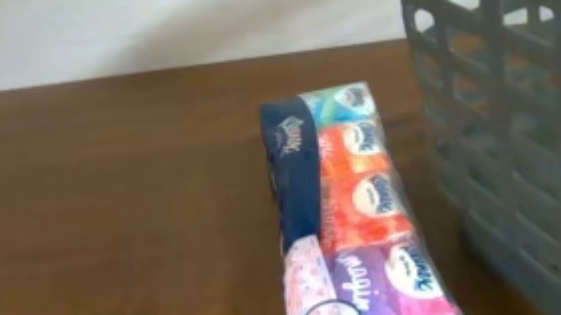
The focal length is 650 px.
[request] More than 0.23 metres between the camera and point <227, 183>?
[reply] yes
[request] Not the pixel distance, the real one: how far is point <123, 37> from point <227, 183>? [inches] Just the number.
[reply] 9.3
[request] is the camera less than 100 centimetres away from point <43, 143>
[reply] yes
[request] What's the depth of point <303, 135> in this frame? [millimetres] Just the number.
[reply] 372
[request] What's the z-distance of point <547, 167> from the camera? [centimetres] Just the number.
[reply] 23.3
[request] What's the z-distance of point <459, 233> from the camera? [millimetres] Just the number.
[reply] 365
